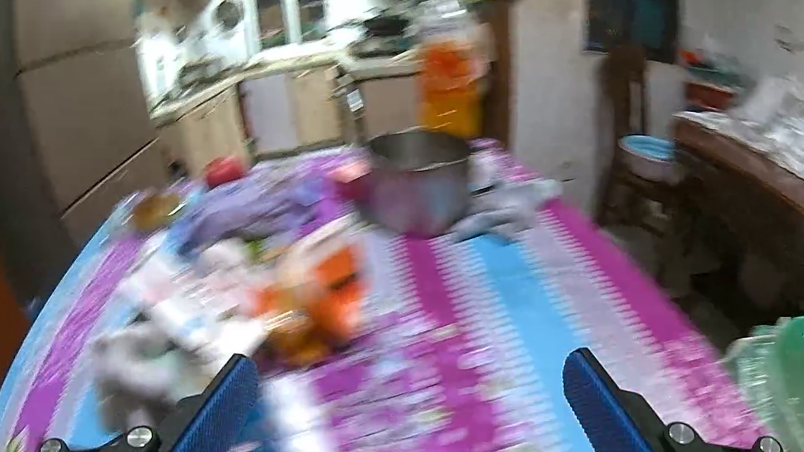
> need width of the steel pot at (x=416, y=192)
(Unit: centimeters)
approximately 11.0 centimeters
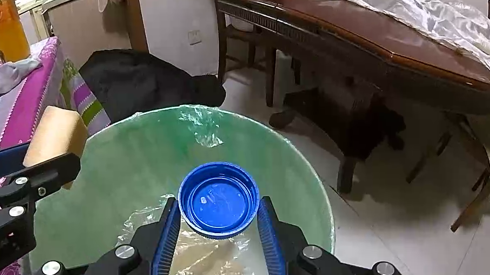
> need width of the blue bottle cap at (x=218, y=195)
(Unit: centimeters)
approximately 3.9 centimeters
